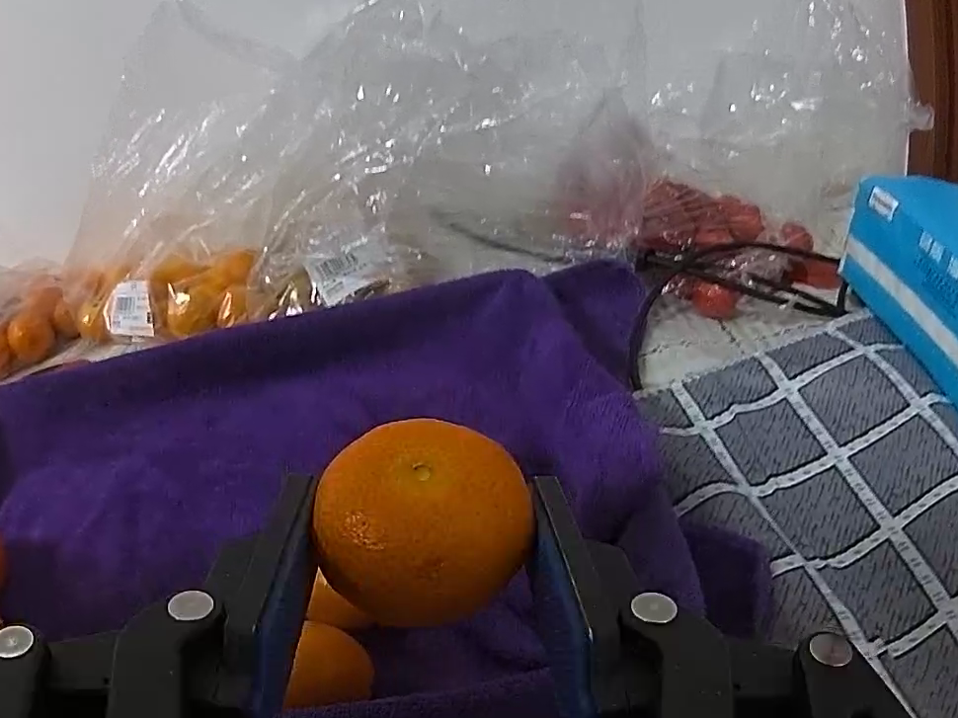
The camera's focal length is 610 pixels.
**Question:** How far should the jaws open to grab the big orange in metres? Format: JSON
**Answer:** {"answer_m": 0.038}

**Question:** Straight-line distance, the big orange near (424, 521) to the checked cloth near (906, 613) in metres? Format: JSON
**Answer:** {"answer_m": 0.155}

